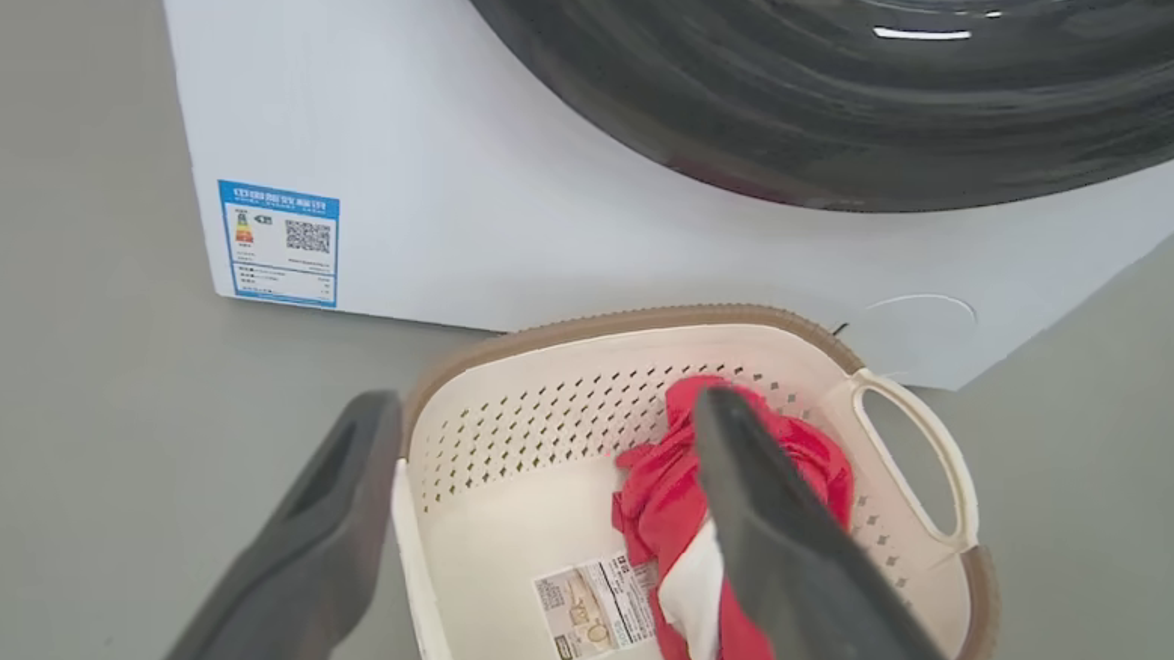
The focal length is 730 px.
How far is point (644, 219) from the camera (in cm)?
43.1
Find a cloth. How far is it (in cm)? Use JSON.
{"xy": [659, 514], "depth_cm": 44.1}
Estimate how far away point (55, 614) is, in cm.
38.4
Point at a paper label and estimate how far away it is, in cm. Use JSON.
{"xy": [599, 620], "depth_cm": 44.8}
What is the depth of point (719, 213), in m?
0.43
